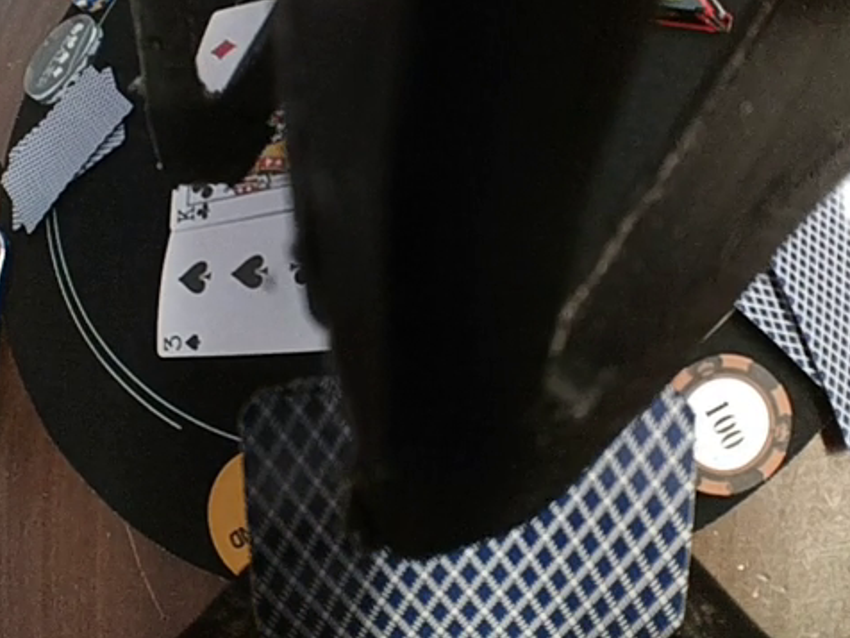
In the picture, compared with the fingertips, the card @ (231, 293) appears higher.
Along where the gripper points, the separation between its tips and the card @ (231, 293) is 12 cm.
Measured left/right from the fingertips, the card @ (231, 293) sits 9 cm to the left.
